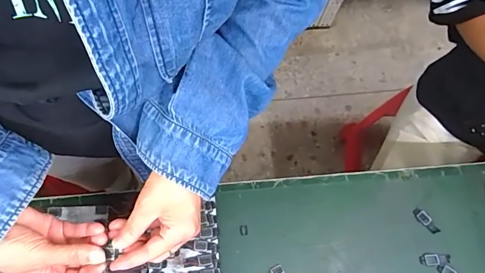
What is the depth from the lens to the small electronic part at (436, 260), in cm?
52.4
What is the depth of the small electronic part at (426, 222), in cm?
54.0
